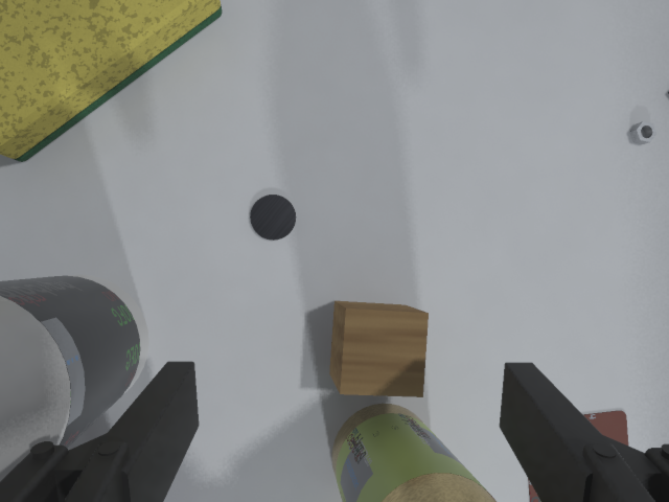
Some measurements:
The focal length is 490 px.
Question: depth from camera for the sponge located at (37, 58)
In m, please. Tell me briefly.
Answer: Measured from the camera, the sponge located at (37, 58) is 0.188 metres away.

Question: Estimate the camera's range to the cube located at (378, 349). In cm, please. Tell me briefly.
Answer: Measured from the camera, the cube located at (378, 349) is 19.7 centimetres away.

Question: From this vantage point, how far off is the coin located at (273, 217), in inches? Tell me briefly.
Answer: The coin located at (273, 217) appears at a camera distance of 8.8 inches.

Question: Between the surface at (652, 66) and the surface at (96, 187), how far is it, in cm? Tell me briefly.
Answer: A string stretched from the surface at (96, 187) to the surface at (652, 66) would measure 27.9 centimetres.

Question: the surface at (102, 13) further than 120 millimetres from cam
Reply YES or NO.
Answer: YES

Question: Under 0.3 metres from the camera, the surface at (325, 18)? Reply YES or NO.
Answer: YES

